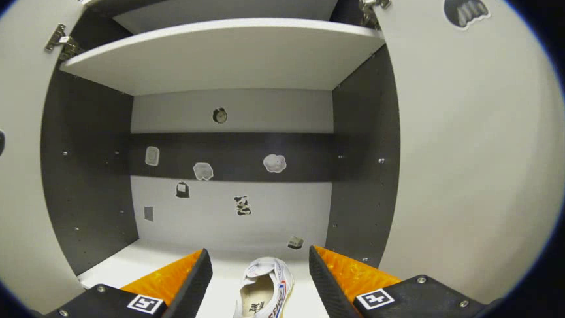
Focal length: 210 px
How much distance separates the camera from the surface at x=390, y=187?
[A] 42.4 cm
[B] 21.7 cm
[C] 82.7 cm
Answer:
B
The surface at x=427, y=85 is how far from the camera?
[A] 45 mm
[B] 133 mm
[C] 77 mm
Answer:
B
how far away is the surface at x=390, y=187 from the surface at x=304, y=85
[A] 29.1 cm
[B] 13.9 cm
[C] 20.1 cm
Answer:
A
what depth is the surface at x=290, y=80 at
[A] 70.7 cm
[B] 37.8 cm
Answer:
B
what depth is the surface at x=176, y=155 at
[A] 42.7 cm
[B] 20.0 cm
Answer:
A
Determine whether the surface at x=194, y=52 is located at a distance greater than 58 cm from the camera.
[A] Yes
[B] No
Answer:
B
